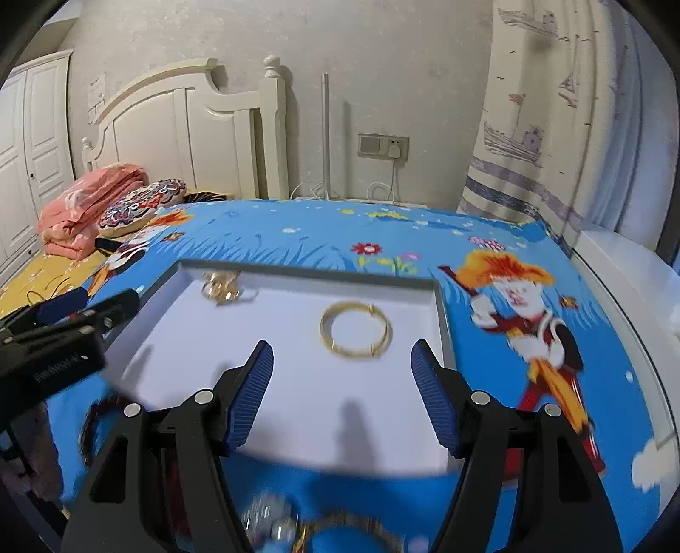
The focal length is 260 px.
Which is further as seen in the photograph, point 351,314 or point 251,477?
point 351,314

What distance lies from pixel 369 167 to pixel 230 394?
91.3 centimetres

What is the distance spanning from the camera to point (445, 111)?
690 mm

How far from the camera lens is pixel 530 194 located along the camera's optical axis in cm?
48.8

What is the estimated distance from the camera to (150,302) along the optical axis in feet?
0.74

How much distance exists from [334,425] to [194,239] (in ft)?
1.18

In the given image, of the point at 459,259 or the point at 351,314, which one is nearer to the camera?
the point at 351,314

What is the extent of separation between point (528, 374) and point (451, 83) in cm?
87.9

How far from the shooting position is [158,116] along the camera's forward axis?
2.598 ft

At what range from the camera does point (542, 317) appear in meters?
0.23

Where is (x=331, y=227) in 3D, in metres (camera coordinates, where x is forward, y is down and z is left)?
(0.392, -0.081, 0.016)

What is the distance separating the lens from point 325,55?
0.64 metres

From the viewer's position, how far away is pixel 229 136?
82.9cm

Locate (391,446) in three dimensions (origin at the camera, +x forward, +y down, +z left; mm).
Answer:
(144, 107, -32)

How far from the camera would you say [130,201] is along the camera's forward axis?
0.66m

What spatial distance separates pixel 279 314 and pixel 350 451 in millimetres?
141

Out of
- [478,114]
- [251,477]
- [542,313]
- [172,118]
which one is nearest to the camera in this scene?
[251,477]
